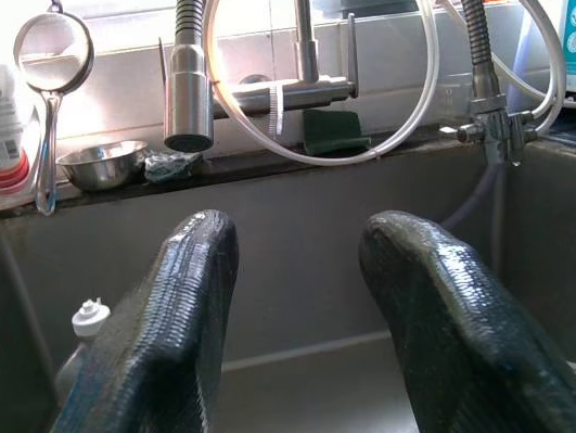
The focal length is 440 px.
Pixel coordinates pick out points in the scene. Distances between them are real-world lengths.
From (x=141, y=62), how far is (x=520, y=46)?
0.371 meters

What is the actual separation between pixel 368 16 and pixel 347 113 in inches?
3.87

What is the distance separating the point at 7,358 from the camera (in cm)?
36.1

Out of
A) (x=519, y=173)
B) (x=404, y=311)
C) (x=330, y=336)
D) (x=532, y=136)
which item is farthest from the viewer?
(x=330, y=336)

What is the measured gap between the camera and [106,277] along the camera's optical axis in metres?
0.405

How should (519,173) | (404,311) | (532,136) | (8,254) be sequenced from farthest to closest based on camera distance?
(519,173) > (8,254) > (532,136) > (404,311)

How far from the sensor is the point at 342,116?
446 mm

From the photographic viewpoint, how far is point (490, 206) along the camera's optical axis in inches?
17.75

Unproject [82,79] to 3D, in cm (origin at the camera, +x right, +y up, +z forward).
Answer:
(-18.1, 12.1, 37.2)

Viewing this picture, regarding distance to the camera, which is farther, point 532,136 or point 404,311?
point 532,136

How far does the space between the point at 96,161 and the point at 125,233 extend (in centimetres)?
7.0

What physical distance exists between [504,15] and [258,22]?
0.252 meters

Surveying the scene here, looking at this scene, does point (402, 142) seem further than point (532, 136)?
Yes

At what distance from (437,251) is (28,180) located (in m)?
0.386

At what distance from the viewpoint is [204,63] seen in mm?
201

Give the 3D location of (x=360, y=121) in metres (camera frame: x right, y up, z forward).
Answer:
(0.077, 0.102, 0.460)

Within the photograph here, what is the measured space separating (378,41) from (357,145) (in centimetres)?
11.8

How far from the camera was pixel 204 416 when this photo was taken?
0.069m

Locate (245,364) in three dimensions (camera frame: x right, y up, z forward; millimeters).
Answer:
(-46, -157, 468)

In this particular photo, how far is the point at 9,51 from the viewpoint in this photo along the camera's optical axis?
36.3 cm

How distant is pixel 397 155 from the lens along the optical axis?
41.3cm

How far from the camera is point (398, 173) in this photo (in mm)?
422
